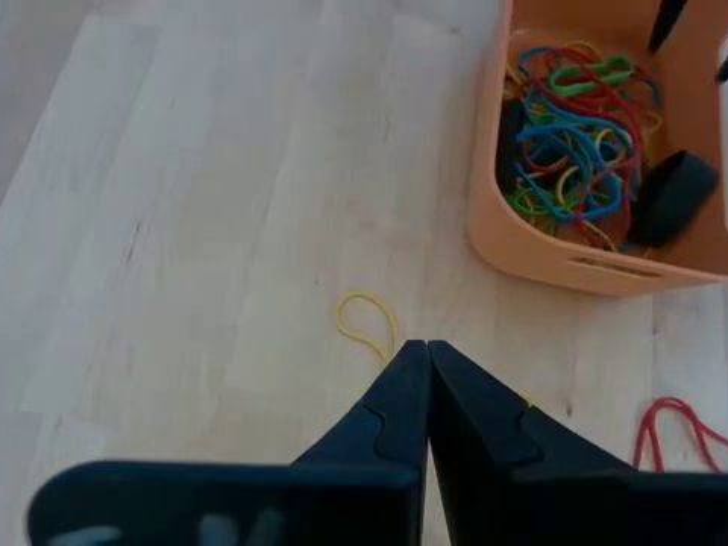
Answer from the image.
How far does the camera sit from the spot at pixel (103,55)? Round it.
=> Maybe 30cm.
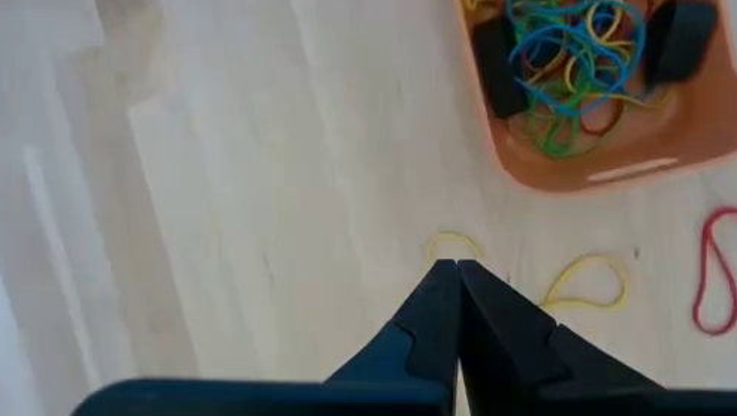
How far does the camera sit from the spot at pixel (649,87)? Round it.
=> Maybe 29cm.
